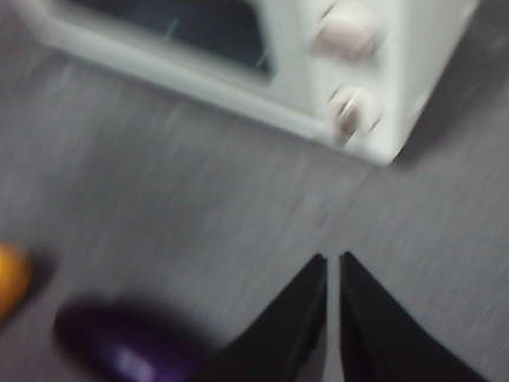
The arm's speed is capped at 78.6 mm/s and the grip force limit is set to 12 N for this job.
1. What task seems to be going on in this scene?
Possibly picking up toy food
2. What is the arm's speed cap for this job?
78.6 mm/s
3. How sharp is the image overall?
The image is quite blurry and soft, with little fine detail visible.
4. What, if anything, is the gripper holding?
The gripper does not appear to be holding anything.
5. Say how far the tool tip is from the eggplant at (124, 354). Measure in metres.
0.252 m.
